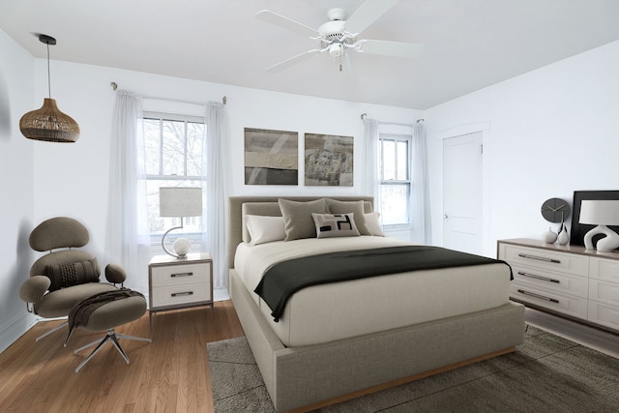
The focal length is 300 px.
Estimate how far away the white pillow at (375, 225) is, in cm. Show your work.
Edges: (371, 212), (376, 236)
True size ≈ 30.6 cm
Size in the image = √((376 − 371)² + (236 − 212)²) = 25 px
Distance = focal length × true size ÷ size in the image = 300 × 30.6 ÷ 25 = 367.2 cm
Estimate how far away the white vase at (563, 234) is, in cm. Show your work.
Edges: (564, 224), (559, 244)
True size ≈ 21.1 cm
Size in the image = √((564 − 559)² + (244 − 224)²) = 21 px
Distance = focal length × true size ÷ size in the image = 300 × 21.1 ÷ 21 = 301.4 cm
